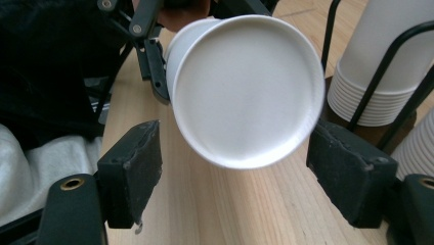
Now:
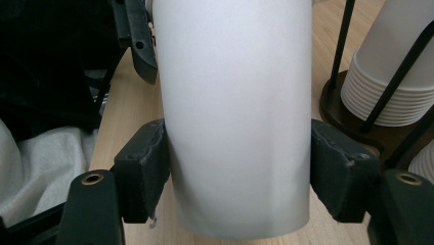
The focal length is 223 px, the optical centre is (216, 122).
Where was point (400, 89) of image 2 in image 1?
[377, 93]
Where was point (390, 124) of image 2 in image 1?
[370, 124]
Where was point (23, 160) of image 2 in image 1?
[31, 169]
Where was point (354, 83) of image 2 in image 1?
[338, 88]
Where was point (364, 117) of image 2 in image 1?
[349, 119]
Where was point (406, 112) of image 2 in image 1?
[383, 113]
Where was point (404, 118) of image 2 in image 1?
[382, 119]
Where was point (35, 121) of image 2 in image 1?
[40, 131]
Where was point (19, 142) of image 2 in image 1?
[27, 151]
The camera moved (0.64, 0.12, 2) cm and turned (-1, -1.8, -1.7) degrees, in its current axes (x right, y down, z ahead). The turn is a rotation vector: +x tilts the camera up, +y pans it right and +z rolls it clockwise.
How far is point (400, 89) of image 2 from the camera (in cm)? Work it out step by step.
Match in image 1: (377, 93)
Lens distortion: small
With the camera's turn undone = (377, 93) rotated by (1, 1.8, 1.7) degrees = (389, 93)
Disparity in x = 389 - 400 = -11 px
Pixels from centre = 389 - 216 = 173 px
Depth = (focal length × move right - pixels from centre × move ahead) / disparity = (223 × 0.64 - 173 × 2) / (-11) = (142.72 - 346) / (-11) = -203.28 / (-11) = 18.5 cm
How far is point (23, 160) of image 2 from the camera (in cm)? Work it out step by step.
Match in image 1: (31, 169)
Lens distortion: small
With the camera's turn undone = (31, 169) rotated by (1, 1.8, 1.7) degrees = (42, 159)
Disparity in x = 42 - 23 = 19 px
Pixels from centre = 42 - 216 = -174 px
Depth = (focal length × move right - pixels from centre × move ahead) / disparity = (223 × 0.64 - (-174) × 2) / 19 = (142.72 - (-348)) / 19 = 490.72 / 19 = 25.8 cm
